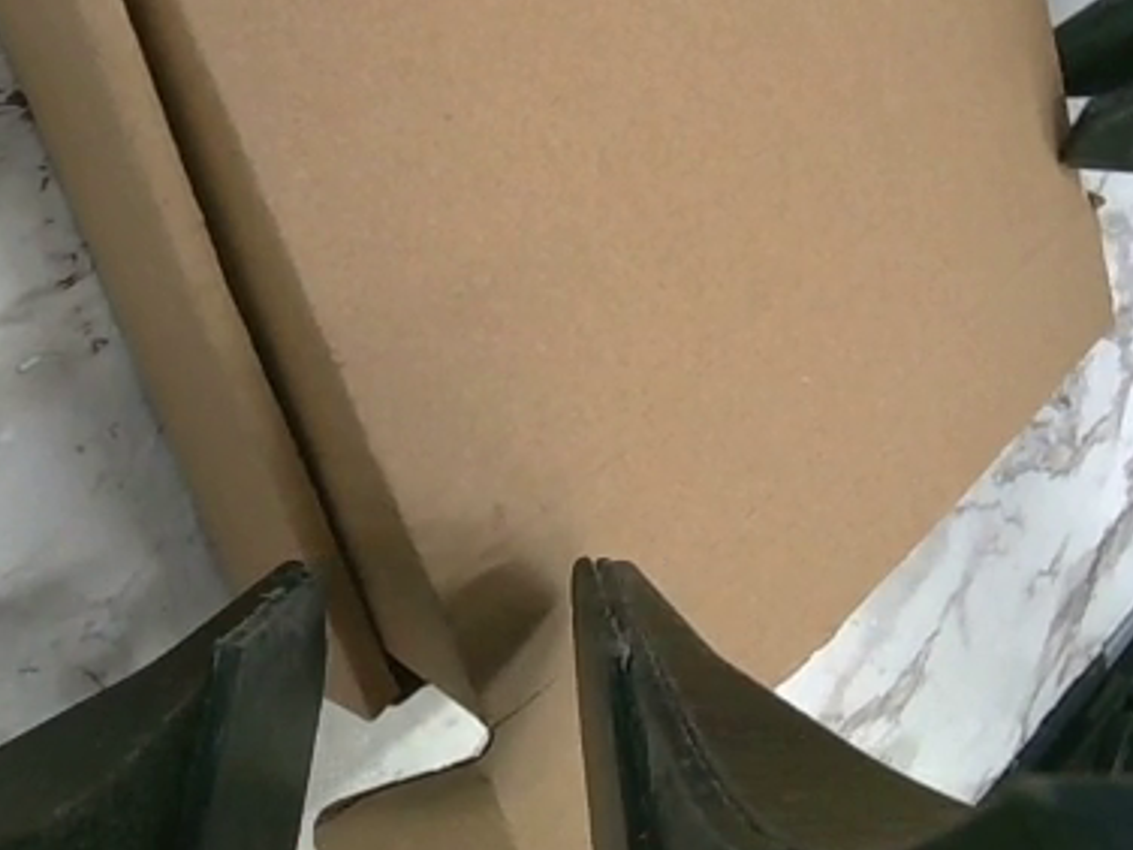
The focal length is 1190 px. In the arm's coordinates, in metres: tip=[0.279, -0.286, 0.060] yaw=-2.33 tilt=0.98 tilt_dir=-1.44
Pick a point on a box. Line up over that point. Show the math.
Box: pixel (537, 82)
Spot straight below the gripper: (447, 584)
Error right in the image: about 0.020 m
Error up in the image: about 0.063 m
Image right, in the arm's axes = (cos(yaw), sin(yaw)) = (cos(-2.33), sin(-2.33)) = (-0.688, -0.725)
Image up, in the arm's axes = (-sin(yaw), cos(yaw)) = (0.725, -0.688)
Move = error right * image right + error up * image up = 0.020 * (-0.688, -0.725) + 0.063 * (0.725, -0.688) = (0.032, -0.058) m
Target = tip + move = (0.279, -0.286) + (0.032, -0.058) = (0.311, -0.344) m
Distance to move = sqrt(0.032^2 + (-0.058)^2) = 0.066 m
Lined up to begin with (within 0.02 m)? 0.066 >= 0.02, so no
